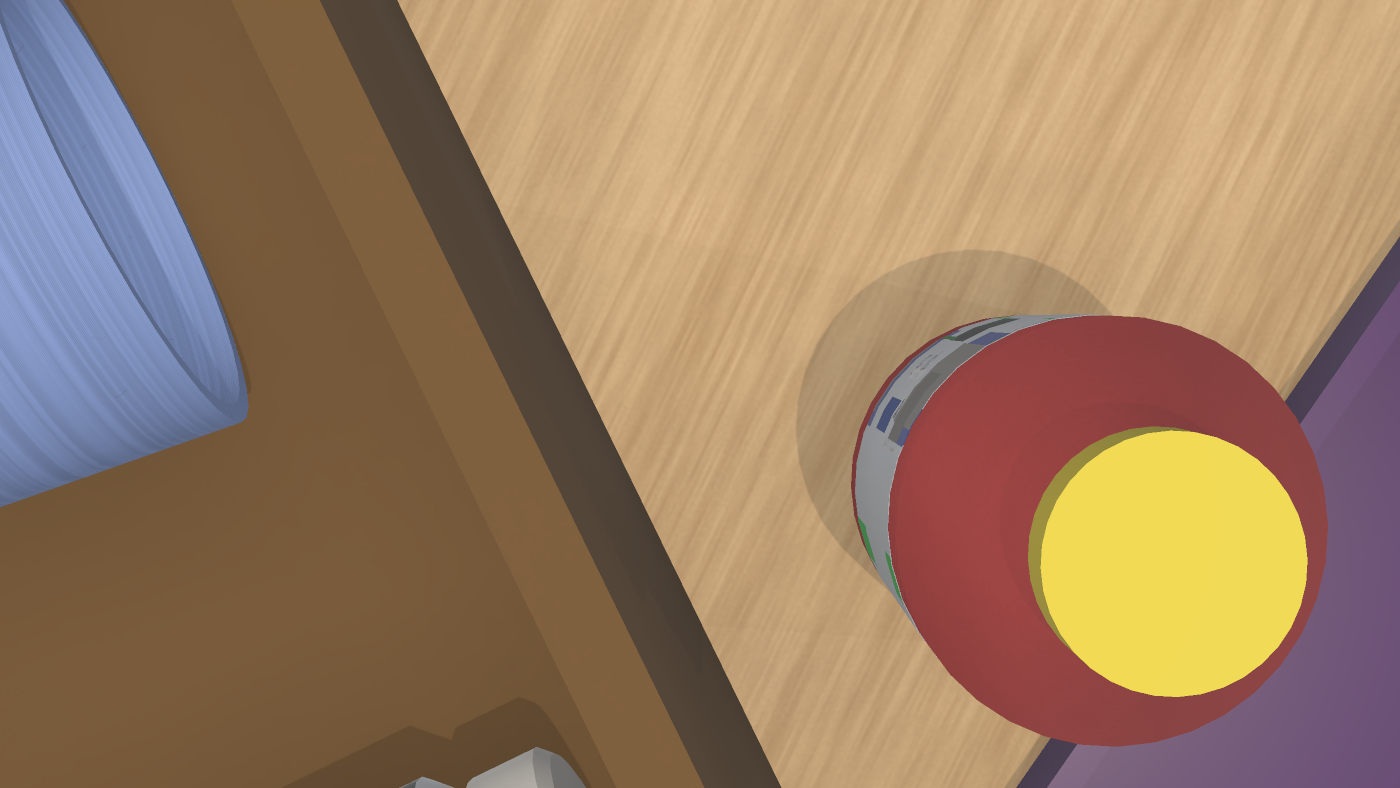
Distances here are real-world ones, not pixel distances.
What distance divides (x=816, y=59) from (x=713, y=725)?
0.141 meters

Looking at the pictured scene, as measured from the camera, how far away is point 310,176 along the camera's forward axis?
49.4 cm

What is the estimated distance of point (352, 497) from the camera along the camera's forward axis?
496 millimetres

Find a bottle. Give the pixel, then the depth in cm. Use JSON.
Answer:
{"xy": [1092, 521], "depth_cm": 33.3}

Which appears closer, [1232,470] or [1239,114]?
[1232,470]

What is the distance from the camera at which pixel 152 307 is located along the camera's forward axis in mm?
486

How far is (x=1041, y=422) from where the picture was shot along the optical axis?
0.363 m

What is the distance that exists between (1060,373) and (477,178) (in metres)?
0.136

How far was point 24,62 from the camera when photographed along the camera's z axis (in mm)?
479

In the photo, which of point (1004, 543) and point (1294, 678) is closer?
point (1004, 543)

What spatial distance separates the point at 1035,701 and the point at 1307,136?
15.9 centimetres

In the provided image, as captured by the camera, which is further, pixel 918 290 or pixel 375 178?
pixel 918 290

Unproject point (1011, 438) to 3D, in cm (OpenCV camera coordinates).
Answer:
(3.8, 0.5, 36.5)

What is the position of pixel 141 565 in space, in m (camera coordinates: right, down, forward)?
(-0.093, 0.029, 0.496)

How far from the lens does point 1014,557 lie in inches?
14.03

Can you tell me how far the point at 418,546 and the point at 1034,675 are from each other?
0.512 feet

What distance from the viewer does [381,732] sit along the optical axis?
49.7 cm

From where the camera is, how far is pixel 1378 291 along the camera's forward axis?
0.485 meters
